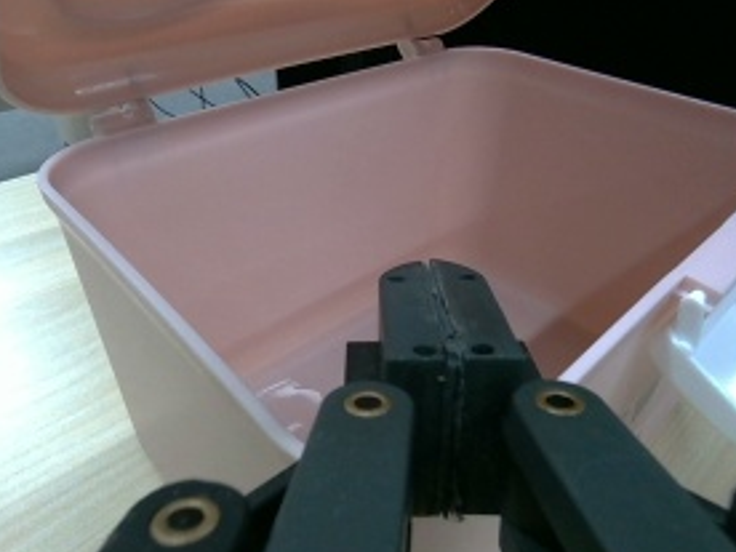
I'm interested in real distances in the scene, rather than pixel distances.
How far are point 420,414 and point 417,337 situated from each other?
11 millimetres

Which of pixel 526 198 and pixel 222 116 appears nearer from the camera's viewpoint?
pixel 222 116

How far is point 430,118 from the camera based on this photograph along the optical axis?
0.957ft

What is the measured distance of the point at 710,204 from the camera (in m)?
0.23

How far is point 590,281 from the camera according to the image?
28.9 cm

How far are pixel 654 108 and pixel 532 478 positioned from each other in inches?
8.77

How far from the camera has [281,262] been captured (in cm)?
25.3

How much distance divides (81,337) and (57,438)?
6.3cm

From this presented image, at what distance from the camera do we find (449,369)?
0.263 ft

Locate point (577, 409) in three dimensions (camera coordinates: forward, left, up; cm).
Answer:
(6.9, -2.5, -1.6)

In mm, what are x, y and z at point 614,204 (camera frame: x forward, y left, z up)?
(266, -115, 33)

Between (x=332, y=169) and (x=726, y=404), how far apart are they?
6.90 inches

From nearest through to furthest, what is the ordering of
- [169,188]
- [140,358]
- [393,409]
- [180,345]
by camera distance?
1. [393,409]
2. [180,345]
3. [140,358]
4. [169,188]

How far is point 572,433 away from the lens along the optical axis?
64 millimetres

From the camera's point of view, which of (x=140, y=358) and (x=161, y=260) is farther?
(x=161, y=260)

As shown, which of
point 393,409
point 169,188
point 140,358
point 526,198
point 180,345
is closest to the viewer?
point 393,409

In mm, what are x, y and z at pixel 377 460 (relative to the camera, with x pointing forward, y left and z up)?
(61, -1, -19)

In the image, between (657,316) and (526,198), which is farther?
(526,198)

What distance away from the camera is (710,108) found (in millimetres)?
223

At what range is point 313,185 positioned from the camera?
0.820 ft

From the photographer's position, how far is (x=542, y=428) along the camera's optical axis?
0.07 m

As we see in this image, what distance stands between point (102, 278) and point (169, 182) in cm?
5.4

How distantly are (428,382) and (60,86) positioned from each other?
161mm
